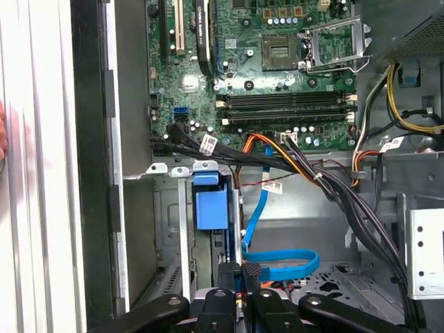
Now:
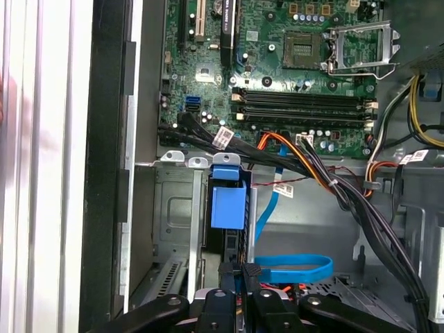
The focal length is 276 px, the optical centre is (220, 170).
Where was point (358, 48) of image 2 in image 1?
[333, 44]
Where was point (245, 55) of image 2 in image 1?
[225, 63]
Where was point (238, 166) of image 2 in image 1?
[217, 171]
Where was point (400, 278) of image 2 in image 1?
[384, 261]
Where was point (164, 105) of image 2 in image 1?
[154, 118]
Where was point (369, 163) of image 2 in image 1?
[354, 153]
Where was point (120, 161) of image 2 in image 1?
[109, 178]
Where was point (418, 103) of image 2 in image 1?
[398, 91]
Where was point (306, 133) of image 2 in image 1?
[291, 131]
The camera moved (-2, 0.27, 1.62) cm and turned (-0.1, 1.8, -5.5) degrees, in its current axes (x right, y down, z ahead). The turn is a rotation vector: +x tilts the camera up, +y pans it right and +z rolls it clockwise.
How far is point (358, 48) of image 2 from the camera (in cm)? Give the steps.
Same point in image 1: (333, 44)
Lens distortion: small
Without the rotation = (333, 44) rotated by (0.1, -1.8, 5.5) degrees = (334, 56)
Parallax in x = 334 - 358 = -24 px
Pixels from centre = 334 - 220 = 114 px
Depth = (focal length · move right - pixels from centre · move ahead) / parallax = (276 · (-2) - 114 · 1.62) / (-24) = (-552 - 184.68) / (-24) = -736.68 / (-24) = 30.7 cm
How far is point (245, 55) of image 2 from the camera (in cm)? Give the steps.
Same point in image 1: (225, 63)
Lens distortion: small
Without the rotation = (225, 63) rotated by (0.1, -1.8, 5.5) degrees = (227, 63)
Parallax in x = 227 - 245 = -18 px
Pixels from centre = 227 - 220 = 7 px
Depth = (focal length · move right - pixels from centre · move ahead) / parallax = (276 · (-2) - 7 · 1.62) / (-18) = (-552 - 11.34) / (-18) = -563.34 / (-18) = 31.3 cm
